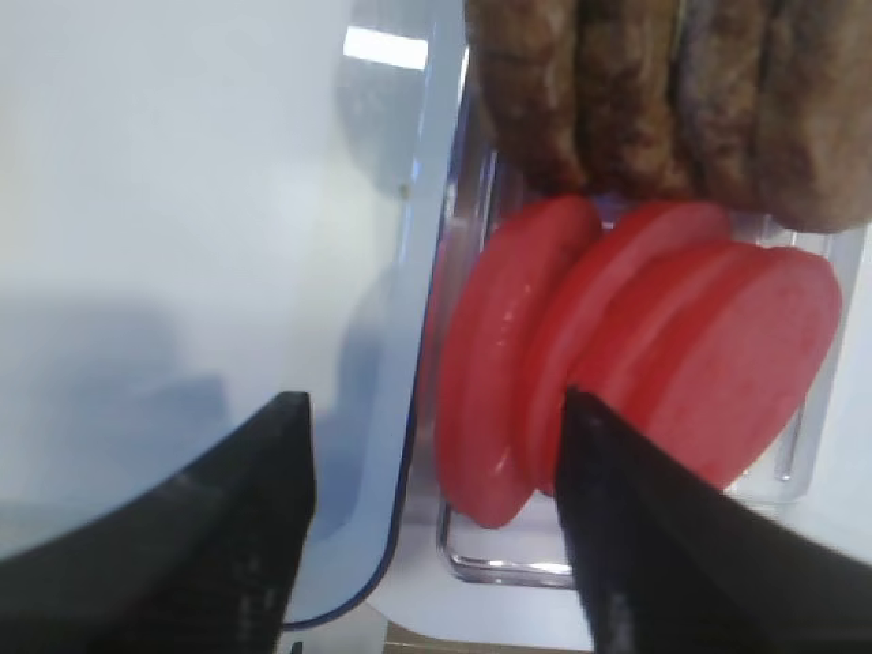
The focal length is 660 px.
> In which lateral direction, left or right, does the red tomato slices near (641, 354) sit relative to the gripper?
right
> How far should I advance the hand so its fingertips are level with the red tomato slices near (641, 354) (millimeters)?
approximately 30 mm
